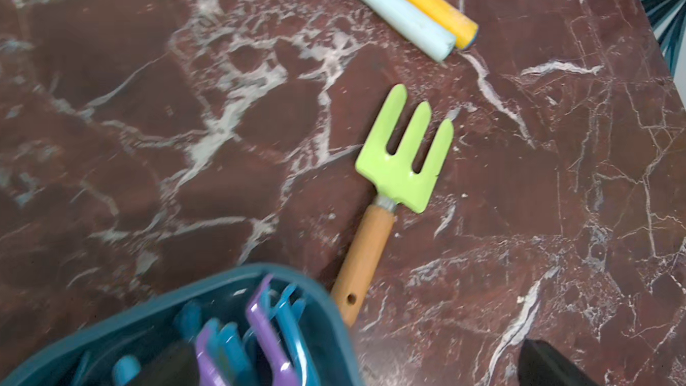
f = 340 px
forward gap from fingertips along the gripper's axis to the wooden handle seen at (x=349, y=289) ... 10.9 centimetres.
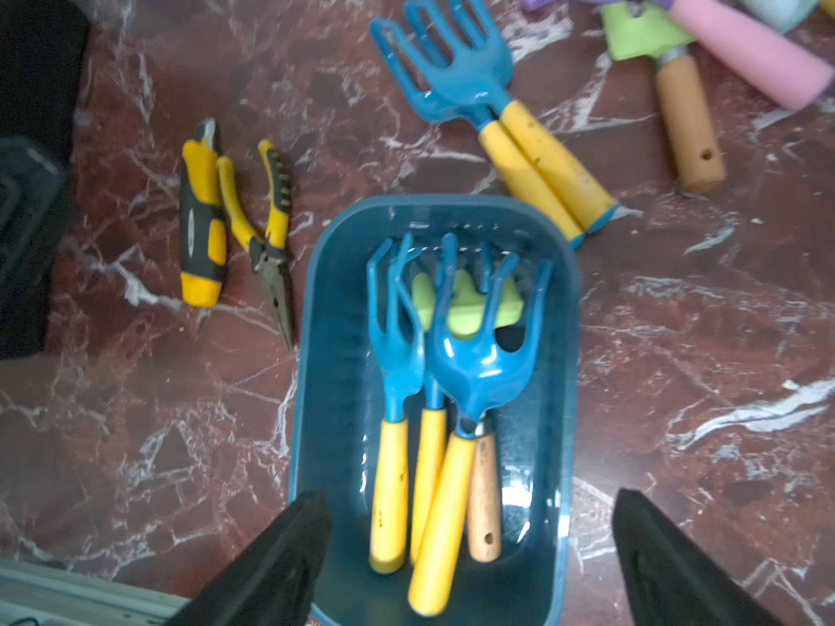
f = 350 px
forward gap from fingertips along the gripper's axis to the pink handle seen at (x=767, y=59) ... 19.8 centimetres.
